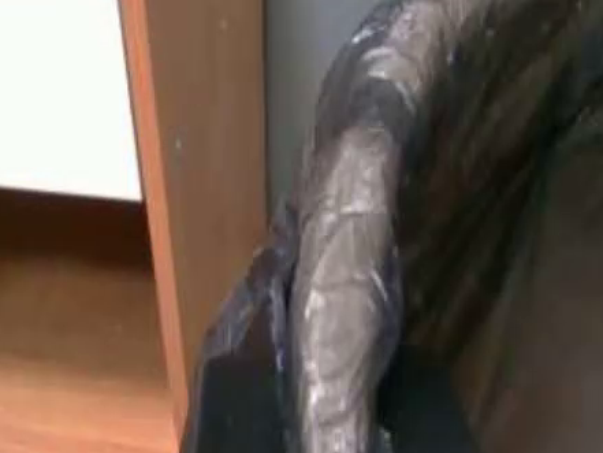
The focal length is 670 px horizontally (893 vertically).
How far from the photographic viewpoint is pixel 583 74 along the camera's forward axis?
177mm

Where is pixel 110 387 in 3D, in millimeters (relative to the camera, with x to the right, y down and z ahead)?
(-153, 96, 515)

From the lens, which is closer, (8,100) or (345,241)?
(345,241)

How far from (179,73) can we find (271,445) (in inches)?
10.22

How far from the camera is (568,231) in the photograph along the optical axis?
0.657 feet

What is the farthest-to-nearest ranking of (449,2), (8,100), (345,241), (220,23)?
(220,23) > (8,100) > (449,2) > (345,241)

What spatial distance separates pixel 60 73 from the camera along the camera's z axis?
30.7cm

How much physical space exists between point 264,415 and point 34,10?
232 mm

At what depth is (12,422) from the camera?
0.490 m

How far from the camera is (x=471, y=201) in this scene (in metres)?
0.184

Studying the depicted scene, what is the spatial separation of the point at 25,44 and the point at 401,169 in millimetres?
229

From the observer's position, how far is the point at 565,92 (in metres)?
0.179

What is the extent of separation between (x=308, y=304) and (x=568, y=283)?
11.9 centimetres

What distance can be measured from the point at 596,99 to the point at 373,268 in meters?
0.097

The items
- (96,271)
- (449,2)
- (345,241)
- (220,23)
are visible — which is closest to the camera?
(345,241)

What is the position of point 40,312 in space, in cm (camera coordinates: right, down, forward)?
(-22.7, 5.6, 56.1)

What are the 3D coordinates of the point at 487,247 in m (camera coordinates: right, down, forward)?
(0.053, 0.005, 0.197)

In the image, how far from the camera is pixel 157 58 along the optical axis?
308 millimetres

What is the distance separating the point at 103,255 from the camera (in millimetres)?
611

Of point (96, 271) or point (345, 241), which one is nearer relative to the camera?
point (345, 241)

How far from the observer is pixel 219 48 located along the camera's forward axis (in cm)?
42.7

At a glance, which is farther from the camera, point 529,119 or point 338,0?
point 338,0

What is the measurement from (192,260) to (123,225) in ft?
0.894
